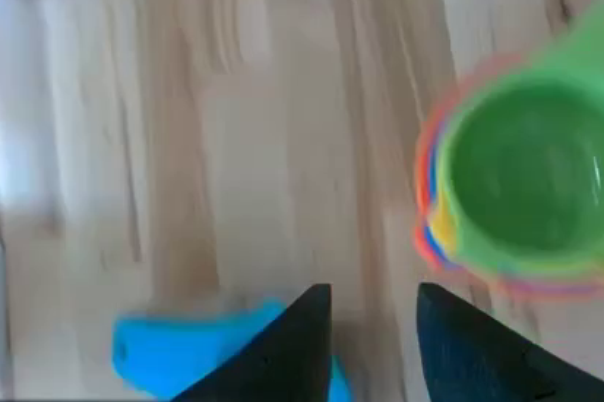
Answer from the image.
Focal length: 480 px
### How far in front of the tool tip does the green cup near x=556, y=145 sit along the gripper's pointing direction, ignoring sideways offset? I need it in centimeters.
8.1

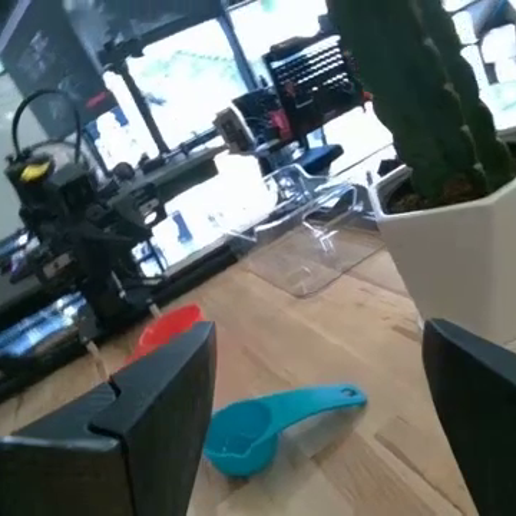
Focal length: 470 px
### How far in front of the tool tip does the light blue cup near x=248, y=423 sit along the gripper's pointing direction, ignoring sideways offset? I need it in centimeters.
21.1

